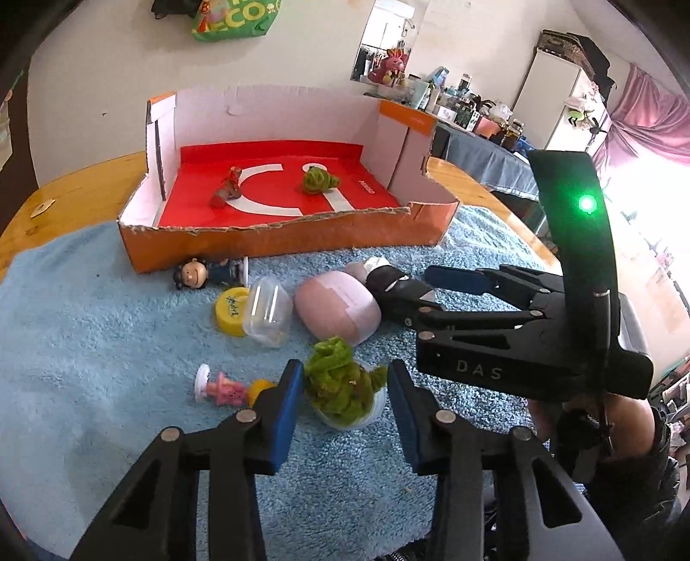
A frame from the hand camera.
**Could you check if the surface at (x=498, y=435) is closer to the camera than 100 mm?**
yes

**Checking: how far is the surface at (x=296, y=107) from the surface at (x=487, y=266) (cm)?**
Just about 28.2 cm.

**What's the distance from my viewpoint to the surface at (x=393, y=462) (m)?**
Approximately 0.112 m.

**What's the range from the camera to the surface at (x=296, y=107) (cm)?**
Its depth is about 25.4 cm.

